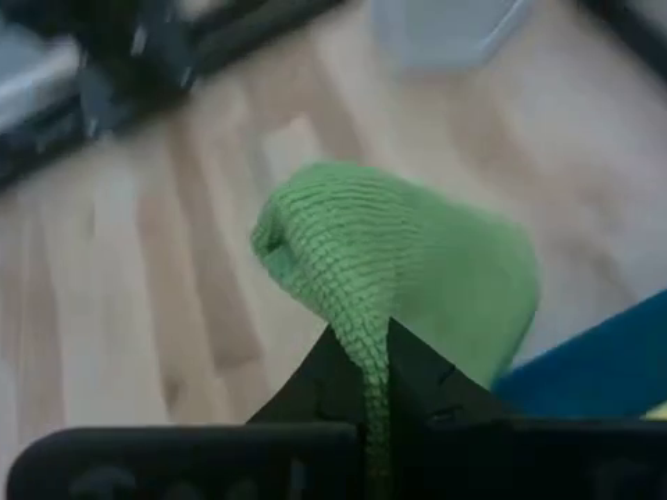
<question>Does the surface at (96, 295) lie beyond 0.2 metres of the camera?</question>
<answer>yes</answer>
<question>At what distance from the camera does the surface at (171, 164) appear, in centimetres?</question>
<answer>~41.4 centimetres</answer>
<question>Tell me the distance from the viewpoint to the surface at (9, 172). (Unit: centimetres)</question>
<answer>~46.0 centimetres</answer>
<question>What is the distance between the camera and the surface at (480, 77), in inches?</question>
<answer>~14.1 inches</answer>
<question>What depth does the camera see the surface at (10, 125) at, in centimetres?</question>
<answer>~47.5 centimetres</answer>
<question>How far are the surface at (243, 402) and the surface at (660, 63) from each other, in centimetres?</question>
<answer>~36.8 centimetres</answer>
